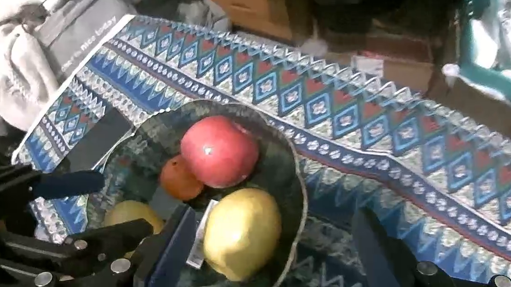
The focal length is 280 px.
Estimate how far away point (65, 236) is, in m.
0.285
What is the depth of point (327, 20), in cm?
73.2
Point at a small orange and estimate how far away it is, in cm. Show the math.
Location: (178, 181)
Edge pixels: (165, 163), (192, 198)
Apparent size = sqrt((192 - 165)^2 + (198 - 163)^2) = 44 px
True size ≈ 4.6 cm
Depth = focal length * true size / apparent size = 280 * 4.6 / 44 = 29.3 cm
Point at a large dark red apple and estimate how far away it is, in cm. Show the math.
Location: (219, 151)
Edge pixels: (187, 130), (249, 174)
Apparent size = sqrt((249 - 187)^2 + (174 - 130)^2) = 76 px
True size ≈ 7.2 cm
Depth = focal length * true size / apparent size = 280 * 7.2 / 76 = 26.5 cm
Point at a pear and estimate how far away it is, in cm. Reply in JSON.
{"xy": [244, 224], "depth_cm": 21.1}
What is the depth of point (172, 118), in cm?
32.3
